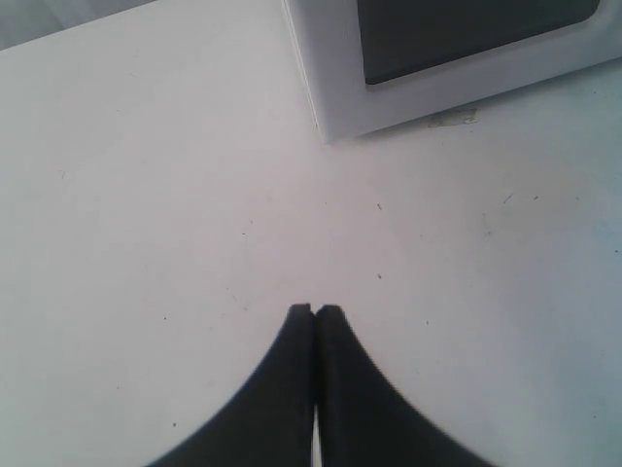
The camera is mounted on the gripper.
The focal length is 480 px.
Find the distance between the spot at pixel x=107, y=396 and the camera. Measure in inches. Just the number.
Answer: 17.3
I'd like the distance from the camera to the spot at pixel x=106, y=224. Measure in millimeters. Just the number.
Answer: 542
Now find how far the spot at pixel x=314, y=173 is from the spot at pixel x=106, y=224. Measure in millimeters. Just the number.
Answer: 241
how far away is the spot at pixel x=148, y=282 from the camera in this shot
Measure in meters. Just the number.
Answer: 0.493
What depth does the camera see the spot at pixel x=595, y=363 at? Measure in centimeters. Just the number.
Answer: 38.1
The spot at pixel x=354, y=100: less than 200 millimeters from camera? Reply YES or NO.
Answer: NO
